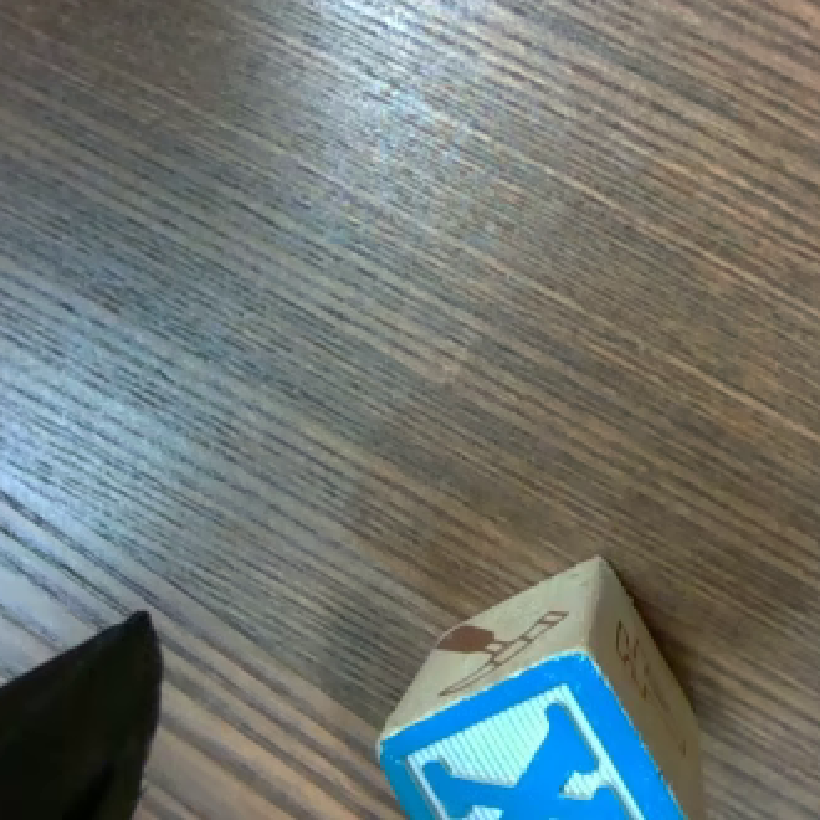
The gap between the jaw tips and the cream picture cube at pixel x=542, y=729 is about 0.3 inches.
